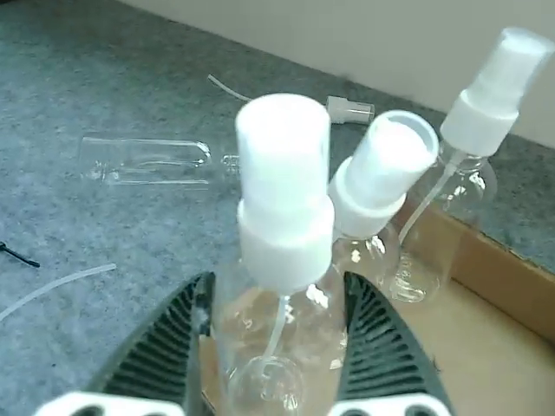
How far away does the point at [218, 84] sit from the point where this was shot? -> 15.0 in
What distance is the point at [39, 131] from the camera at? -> 12.8 in
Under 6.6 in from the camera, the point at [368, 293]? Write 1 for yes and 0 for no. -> 1
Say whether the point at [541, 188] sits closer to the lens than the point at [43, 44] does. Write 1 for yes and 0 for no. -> 1
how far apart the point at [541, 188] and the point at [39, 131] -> 15.8 in
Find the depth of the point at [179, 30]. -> 17.9 in
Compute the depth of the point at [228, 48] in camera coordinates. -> 16.9 in
